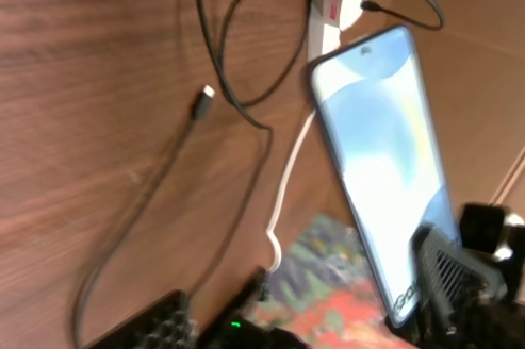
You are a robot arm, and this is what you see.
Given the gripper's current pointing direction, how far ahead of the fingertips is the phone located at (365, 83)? 0.100 m
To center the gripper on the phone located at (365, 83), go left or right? right
